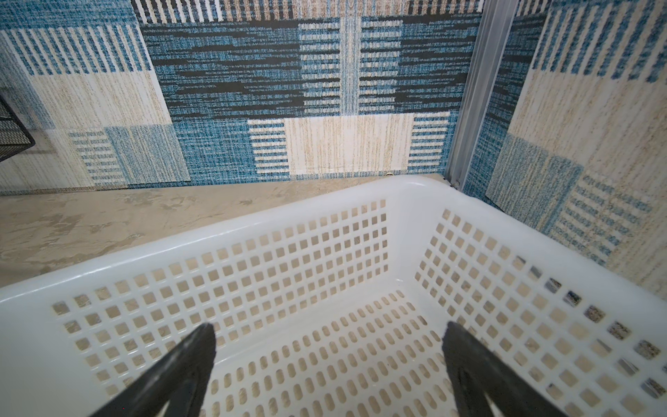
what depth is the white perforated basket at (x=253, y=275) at Roughly 7.5in from the viewpoint.
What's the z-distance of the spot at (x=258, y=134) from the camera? About 18.2in from the camera.
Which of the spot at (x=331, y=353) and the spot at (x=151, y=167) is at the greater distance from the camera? Looks like the spot at (x=151, y=167).
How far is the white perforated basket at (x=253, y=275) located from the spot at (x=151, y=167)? Estimated: 17.3in.
